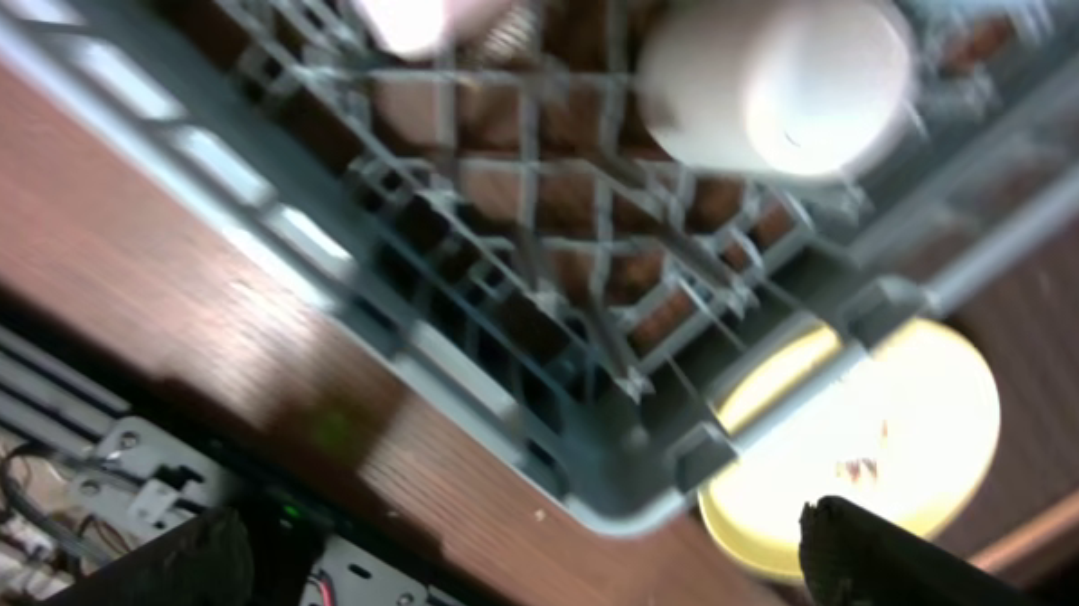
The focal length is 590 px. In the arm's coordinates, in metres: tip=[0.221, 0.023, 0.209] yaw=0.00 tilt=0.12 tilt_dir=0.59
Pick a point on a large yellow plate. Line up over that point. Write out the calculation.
Large yellow plate: pixel (886, 444)
Where the gripper would land: (471, 236)
Gap right in the picture: about 0.255 m
Gap up in the picture: about -0.135 m
Picture right, in the arm's axes = (cos(yaw), sin(yaw)) = (cos(0.00), sin(0.00)) = (1.000, 0.000)
Picture up, in the arm's axes = (-sin(yaw), cos(yaw)) = (0.000, 1.000)
Move = gap right * picture right + gap up * picture up = 0.255 * (1.000, 0.000) + (-0.135) * (0.000, 1.000) = (0.255, -0.135) m
Target = tip + move = (0.221, 0.023) + (0.255, -0.135) = (0.476, -0.112) m
Length of the move = sqrt(0.255^2 + (-0.135)^2) = 0.289 m
Already lined up (within 0.02 m)? 0.289 >= 0.02, so no
